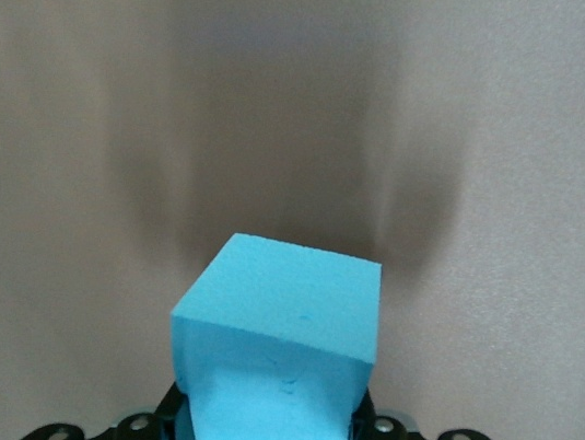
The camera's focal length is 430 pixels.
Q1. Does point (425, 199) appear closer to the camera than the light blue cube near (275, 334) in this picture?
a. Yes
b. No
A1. b.

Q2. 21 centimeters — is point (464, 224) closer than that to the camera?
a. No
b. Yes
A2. b.

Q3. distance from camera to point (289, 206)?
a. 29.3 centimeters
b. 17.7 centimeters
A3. b.

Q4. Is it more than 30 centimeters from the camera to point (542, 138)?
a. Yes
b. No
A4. b.

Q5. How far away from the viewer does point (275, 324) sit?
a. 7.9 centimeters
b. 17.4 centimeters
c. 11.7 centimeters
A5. c.

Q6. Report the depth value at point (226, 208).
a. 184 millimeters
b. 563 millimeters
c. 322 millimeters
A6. a.

